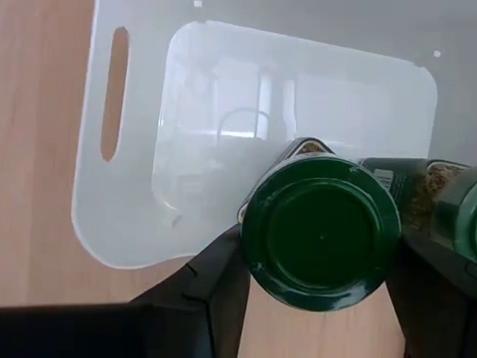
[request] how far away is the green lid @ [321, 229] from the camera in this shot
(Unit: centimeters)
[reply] 8.7
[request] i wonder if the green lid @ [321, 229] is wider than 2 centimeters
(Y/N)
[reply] Y
